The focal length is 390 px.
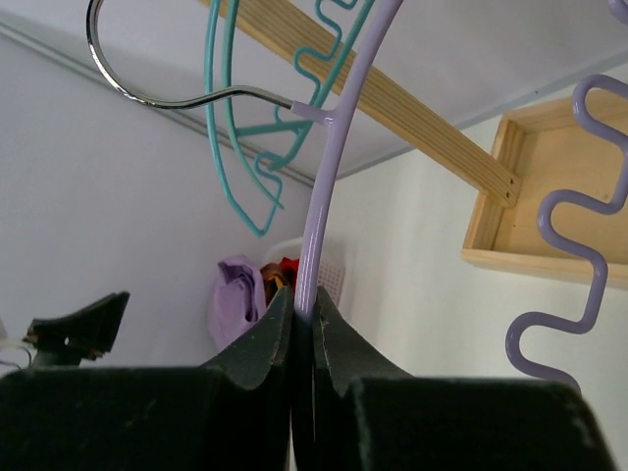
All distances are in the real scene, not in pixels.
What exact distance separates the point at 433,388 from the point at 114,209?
0.93 m

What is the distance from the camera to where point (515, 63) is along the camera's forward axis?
0.59 m

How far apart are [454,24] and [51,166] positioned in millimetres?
801

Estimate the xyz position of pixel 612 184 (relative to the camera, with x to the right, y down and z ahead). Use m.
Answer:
(0.364, -0.066, 0.462)

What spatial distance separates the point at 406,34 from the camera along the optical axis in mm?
585

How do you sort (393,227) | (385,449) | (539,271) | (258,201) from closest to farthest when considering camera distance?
(385,449), (539,271), (393,227), (258,201)

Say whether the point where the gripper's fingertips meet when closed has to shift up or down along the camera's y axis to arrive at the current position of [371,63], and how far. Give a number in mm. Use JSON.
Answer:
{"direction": "up", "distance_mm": 77}

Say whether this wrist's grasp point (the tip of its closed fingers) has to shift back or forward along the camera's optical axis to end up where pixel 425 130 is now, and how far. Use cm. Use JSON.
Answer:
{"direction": "forward", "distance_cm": 31.7}

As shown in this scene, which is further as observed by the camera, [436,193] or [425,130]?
[436,193]

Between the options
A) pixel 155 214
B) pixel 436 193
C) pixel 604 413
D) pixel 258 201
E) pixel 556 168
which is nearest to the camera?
pixel 604 413

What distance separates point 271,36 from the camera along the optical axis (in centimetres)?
36.3

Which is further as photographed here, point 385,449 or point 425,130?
point 425,130

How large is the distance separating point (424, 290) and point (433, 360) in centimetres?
11.8

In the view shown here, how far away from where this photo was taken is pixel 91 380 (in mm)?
34

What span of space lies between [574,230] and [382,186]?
435 millimetres

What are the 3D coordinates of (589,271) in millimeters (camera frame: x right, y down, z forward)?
(298, 35, 411)

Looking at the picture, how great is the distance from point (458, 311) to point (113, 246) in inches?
28.10

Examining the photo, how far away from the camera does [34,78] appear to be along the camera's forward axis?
788 mm

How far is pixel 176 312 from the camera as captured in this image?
899mm

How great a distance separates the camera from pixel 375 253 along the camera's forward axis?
2.637ft

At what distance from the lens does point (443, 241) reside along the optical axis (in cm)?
66.2

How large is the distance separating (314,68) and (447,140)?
0.660 ft

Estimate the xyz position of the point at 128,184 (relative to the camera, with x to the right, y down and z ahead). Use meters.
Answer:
(-0.422, -0.122, 0.867)

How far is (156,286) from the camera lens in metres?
0.88

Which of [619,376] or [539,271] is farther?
[539,271]

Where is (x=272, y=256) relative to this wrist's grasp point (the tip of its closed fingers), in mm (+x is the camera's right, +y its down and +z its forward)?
(-104, 26, 850)

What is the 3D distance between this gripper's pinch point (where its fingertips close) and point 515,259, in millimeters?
424
